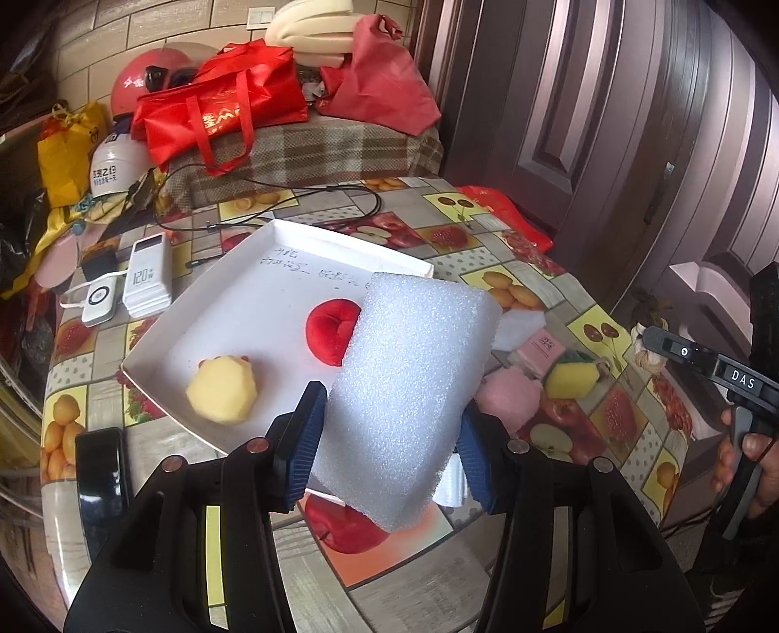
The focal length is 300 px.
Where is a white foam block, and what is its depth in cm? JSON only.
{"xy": [414, 390], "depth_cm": 9.4}
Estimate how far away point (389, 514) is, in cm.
8.9
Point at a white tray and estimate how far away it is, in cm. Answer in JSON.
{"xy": [205, 307], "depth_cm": 31.9}
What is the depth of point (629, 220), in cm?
44.0
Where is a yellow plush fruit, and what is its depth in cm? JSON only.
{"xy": [222, 390], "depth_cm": 22.9}
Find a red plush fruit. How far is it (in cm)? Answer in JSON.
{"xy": [329, 329], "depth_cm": 27.3}
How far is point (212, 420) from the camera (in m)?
0.217
